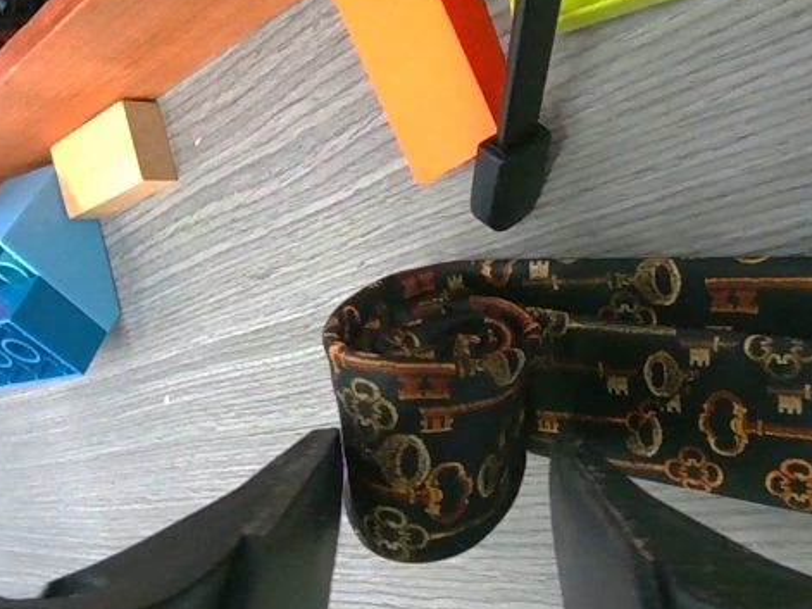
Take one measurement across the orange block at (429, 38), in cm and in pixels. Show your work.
Physical span: about 2.8 cm
Edges: (366, 68), (486, 13)
Span in the image = sqrt((486 - 366)^2 + (68 - 13)^2) = 132 px
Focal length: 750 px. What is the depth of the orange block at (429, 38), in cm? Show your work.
Distance = focal length * physical span / span in the image = 750 * 2.8 / 132 = 15.9 cm
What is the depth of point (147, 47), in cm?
19.1
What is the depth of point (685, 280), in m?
0.140
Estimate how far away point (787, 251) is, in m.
0.133
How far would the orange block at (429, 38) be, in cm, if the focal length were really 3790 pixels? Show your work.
Distance = focal length * physical span / span in the image = 3790 * 2.8 / 132 = 80.4 cm
